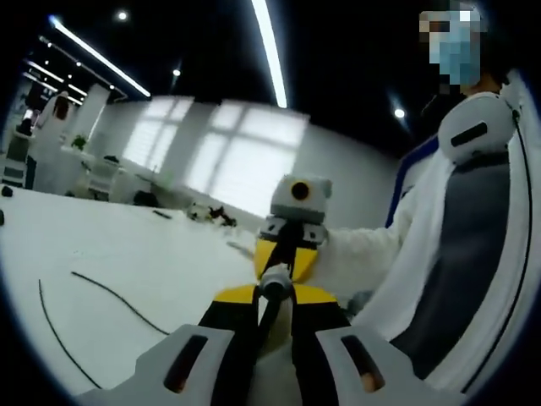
How much farther off is the point at (167, 327) than the gland at (274, 282), in inches?
Answer:
Approximately 7.6 inches
depth of the point at (186, 258)
Answer in inches.
Answer:
Approximately 29.2 inches
From where this photo was taken, how far away is the point at (201, 265), in inches?
Answer:
Approximately 29.5 inches
I want the one farther from the camera, the point at (179, 135) or the point at (248, 67).
Answer:
The point at (179, 135)
